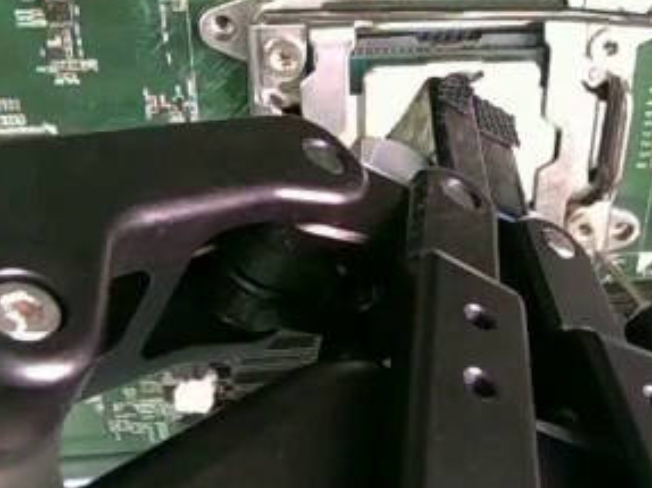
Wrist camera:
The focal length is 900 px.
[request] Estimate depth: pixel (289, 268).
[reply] 113mm
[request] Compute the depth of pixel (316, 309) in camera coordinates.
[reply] 116mm
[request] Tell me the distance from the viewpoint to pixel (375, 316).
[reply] 112mm
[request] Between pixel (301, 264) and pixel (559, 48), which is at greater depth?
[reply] pixel (559, 48)
